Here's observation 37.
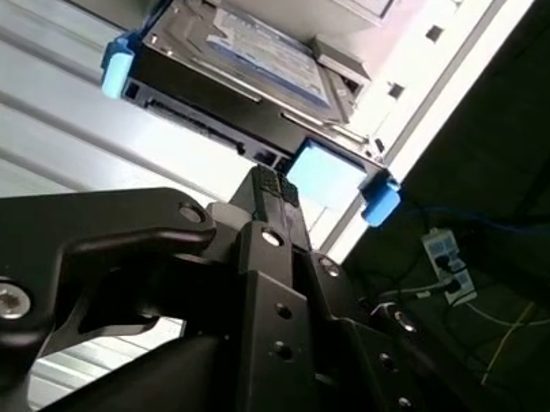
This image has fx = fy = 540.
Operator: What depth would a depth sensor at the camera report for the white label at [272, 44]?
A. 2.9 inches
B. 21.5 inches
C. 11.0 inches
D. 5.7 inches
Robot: C. 11.0 inches
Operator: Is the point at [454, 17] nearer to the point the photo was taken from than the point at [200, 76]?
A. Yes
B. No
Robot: B. No
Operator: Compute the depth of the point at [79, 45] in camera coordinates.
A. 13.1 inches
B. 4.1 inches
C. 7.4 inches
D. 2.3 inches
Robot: A. 13.1 inches
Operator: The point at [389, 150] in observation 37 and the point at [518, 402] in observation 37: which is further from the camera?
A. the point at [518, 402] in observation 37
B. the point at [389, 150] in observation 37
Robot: A. the point at [518, 402] in observation 37
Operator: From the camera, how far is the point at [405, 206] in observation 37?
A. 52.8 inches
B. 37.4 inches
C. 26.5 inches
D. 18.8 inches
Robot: A. 52.8 inches
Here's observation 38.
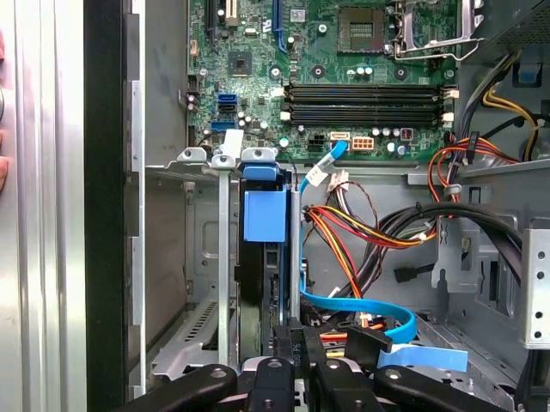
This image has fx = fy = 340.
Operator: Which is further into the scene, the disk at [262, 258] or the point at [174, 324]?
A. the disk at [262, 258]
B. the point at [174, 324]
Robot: B. the point at [174, 324]
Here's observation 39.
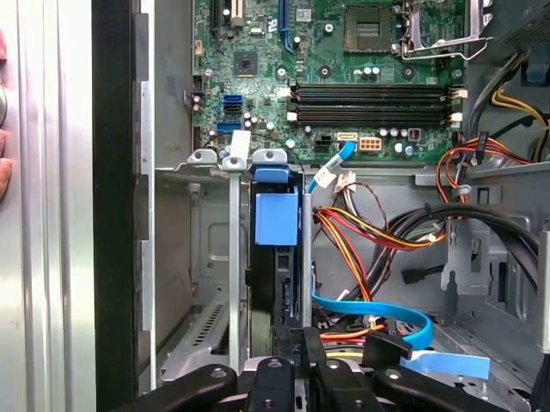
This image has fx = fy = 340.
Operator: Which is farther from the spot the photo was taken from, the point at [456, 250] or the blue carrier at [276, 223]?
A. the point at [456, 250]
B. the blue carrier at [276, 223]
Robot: A. the point at [456, 250]
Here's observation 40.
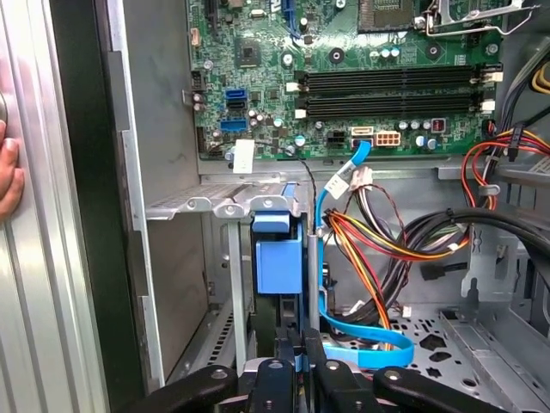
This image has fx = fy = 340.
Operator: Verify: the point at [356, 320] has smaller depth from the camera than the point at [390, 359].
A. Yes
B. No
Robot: B. No
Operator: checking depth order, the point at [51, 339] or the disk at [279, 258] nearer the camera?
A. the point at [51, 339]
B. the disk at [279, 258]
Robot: B. the disk at [279, 258]
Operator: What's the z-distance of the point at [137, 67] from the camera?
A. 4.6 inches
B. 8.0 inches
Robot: B. 8.0 inches
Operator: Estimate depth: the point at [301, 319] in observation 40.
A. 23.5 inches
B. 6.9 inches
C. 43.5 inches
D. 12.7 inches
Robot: B. 6.9 inches
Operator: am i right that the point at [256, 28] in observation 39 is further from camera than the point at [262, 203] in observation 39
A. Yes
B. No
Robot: A. Yes
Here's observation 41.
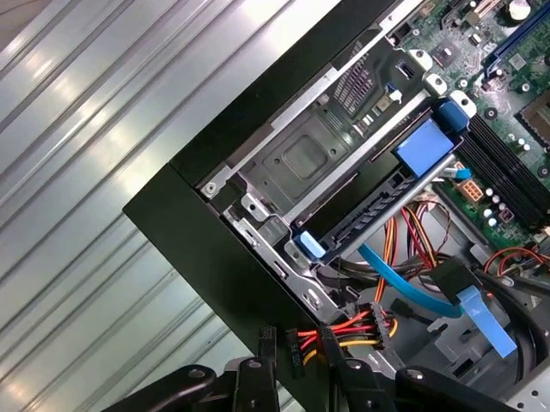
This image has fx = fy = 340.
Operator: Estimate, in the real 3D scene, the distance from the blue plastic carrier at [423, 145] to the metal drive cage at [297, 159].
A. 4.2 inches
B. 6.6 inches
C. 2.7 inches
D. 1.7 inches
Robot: B. 6.6 inches
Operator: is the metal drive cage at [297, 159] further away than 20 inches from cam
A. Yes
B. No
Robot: B. No
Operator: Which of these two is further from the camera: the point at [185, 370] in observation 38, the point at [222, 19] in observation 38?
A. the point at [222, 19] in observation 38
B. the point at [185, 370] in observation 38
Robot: A. the point at [222, 19] in observation 38
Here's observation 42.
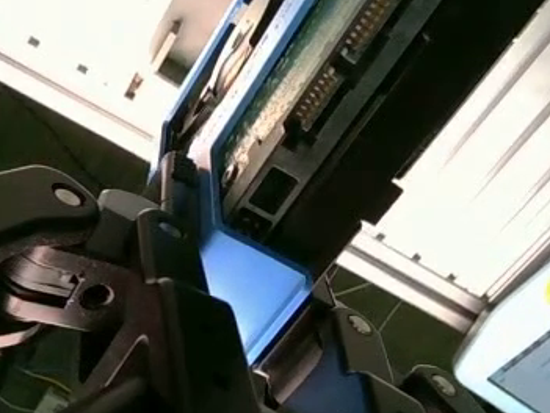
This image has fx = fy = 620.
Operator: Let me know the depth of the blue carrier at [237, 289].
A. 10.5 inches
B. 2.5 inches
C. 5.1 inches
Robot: C. 5.1 inches
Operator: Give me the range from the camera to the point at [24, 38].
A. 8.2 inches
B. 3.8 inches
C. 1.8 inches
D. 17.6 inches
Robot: D. 17.6 inches
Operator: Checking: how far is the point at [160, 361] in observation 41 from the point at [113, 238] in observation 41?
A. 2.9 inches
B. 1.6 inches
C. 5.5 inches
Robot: C. 5.5 inches
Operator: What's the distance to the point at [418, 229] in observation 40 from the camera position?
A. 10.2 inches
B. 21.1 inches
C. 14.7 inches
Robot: A. 10.2 inches
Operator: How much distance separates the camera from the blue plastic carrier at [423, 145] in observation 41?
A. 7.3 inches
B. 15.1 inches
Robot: A. 7.3 inches
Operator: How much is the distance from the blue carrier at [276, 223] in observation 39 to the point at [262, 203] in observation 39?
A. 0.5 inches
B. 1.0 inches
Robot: A. 0.5 inches
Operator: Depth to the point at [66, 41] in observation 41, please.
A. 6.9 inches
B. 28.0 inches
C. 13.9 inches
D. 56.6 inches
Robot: C. 13.9 inches
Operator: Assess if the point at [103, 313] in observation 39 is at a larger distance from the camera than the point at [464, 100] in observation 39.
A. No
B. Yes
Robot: A. No
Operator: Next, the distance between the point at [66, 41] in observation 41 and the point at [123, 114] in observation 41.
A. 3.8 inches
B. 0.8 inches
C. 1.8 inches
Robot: A. 3.8 inches
